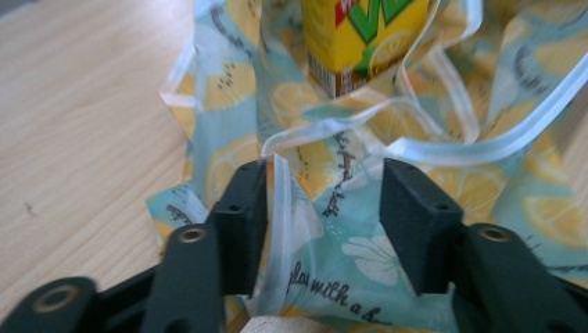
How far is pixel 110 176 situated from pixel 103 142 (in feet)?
0.113

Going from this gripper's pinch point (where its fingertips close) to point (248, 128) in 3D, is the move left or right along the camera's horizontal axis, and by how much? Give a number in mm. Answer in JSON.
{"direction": "left", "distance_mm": 30}

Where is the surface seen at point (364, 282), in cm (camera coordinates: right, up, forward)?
(2.9, -4.8, 12.4)

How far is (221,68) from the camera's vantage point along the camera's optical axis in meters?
0.135

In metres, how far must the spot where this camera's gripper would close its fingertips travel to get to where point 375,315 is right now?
0.057

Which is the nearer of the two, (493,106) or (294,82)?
(493,106)

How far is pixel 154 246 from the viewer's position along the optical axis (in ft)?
0.533

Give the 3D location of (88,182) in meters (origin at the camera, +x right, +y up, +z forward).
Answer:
(-0.134, -0.010, 0.194)

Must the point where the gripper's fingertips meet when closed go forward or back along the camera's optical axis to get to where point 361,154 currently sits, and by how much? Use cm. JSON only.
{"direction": "forward", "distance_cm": 5.5}

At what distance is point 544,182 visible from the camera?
0.483 feet

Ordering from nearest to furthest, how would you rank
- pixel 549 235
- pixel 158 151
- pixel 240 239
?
pixel 240 239
pixel 549 235
pixel 158 151

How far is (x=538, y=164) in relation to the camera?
0.498ft

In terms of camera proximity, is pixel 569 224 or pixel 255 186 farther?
pixel 569 224

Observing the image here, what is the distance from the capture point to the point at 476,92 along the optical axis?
0.605ft

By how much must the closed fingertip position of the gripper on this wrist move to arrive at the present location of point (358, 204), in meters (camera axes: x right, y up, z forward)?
(0.023, -0.012, 0.040)

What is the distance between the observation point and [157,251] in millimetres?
161

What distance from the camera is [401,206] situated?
0.287ft

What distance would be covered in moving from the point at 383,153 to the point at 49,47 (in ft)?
1.110

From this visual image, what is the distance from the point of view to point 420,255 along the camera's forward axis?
0.248ft

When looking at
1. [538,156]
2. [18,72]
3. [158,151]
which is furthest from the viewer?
[18,72]

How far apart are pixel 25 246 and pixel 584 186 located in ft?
0.998

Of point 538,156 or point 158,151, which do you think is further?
point 158,151

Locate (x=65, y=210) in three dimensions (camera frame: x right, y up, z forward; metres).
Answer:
(-0.141, -0.027, 0.184)

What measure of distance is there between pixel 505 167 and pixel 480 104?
0.151 ft

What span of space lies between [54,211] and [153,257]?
3.15 inches

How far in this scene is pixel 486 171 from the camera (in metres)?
0.153

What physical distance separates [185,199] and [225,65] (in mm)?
73
